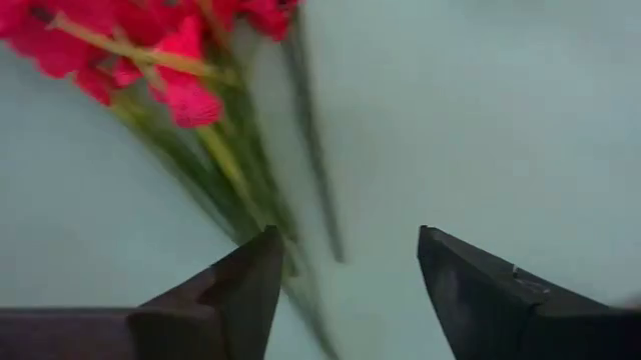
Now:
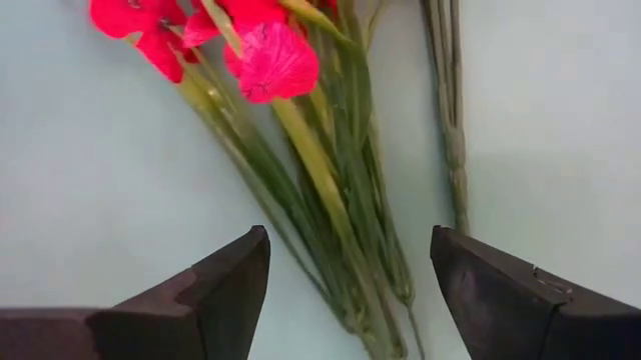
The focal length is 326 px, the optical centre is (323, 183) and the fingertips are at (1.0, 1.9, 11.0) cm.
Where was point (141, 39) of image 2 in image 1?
[77, 76]
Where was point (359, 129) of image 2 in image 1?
[247, 130]
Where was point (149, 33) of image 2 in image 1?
[83, 72]
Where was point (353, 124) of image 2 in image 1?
[243, 128]
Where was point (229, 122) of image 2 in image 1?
[155, 133]
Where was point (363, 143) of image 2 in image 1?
[250, 139]
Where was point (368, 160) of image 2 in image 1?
[257, 147]
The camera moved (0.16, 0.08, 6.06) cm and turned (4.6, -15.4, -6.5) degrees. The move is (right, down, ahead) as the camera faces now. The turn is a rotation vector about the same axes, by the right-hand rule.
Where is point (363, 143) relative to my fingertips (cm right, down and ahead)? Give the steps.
Match in image 1: (250, 139)
Lens distortion: small, but the parallax is too slight for a reliable depth
Estimated depth ~ 11.0 cm
Right of the camera = (x - centre x) * depth / focal length = (363 - 323) * 11.0 / 326 = 1.3 cm
Down from the camera = (y - centre y) * depth / focal length = (143 - 183) * 11.0 / 326 = -1.3 cm
Offset = (right, down, depth) - fingertips = (1.3, -1.3, 11.0) - (1.0, 1.9, 11.0) = (0.3, -3.2, 0.0) cm
Between the fingers? no
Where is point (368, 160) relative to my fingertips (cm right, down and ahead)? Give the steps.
Match in image 1: (257, 147)
Lens distortion: small, but the parallax is too slight for a reliable depth
Estimated depth ~ 11.4 cm
Right of the camera = (x - centre x) * depth / focal length = (368 - 323) * 11.4 / 326 = 1.6 cm
Down from the camera = (y - centre y) * depth / focal length = (160 - 183) * 11.4 / 326 = -0.8 cm
Offset = (right, down, depth) - fingertips = (1.6, -0.8, 11.4) - (1.0, 1.9, 11.0) = (0.6, -2.7, 0.4) cm
Between the fingers? no
